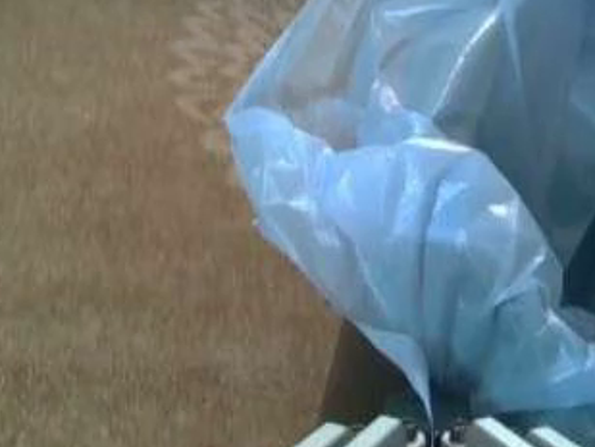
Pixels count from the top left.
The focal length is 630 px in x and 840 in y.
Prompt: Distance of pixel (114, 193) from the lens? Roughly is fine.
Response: In camera coordinates, pixel (114, 193) has a depth of 23 inches.

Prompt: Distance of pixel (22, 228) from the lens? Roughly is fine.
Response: In camera coordinates, pixel (22, 228) has a depth of 21 inches.

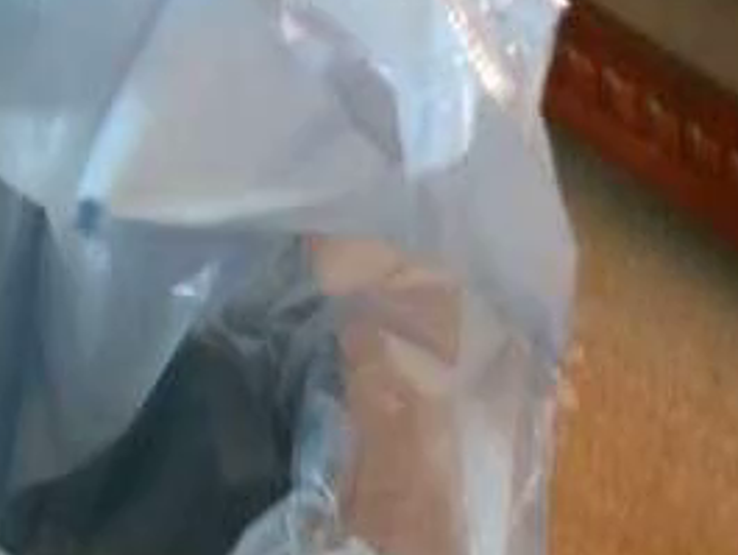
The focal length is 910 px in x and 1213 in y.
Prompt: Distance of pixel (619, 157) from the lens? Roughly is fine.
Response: In camera coordinates, pixel (619, 157) has a depth of 31 inches.

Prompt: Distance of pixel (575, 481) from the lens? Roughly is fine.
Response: In camera coordinates, pixel (575, 481) has a depth of 25 inches.

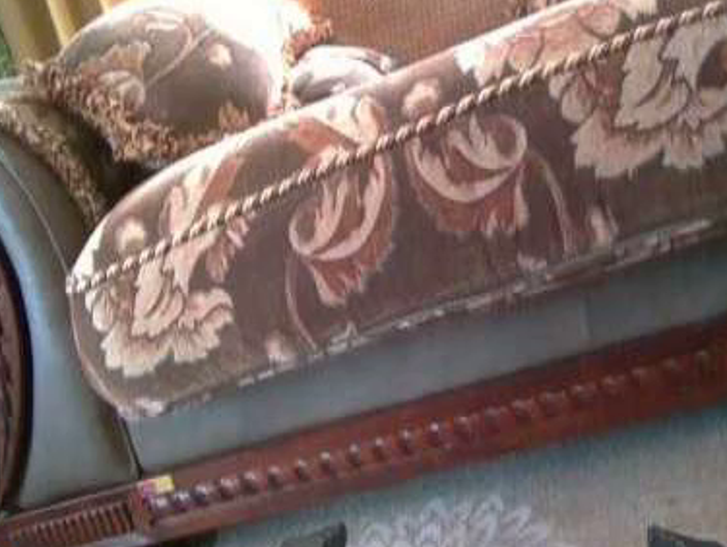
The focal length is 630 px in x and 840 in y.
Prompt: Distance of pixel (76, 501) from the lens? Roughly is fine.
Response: In camera coordinates, pixel (76, 501) has a depth of 39 inches.

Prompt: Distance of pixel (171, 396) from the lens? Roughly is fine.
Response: In camera coordinates, pixel (171, 396) has a depth of 33 inches.

